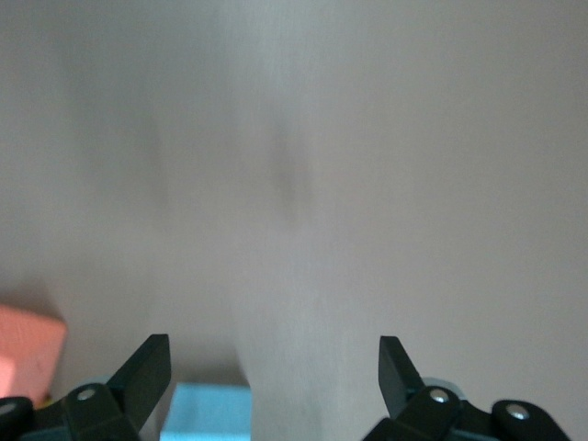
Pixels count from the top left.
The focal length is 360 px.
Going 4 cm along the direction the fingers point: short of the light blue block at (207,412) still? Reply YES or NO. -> YES
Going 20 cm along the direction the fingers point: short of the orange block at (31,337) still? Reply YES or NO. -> NO
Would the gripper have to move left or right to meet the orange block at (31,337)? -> left
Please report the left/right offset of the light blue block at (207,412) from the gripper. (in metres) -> 0.053 m left
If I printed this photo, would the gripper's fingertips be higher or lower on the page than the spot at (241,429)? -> higher
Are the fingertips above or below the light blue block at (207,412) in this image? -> above
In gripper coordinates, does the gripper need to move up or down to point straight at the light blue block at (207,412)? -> down
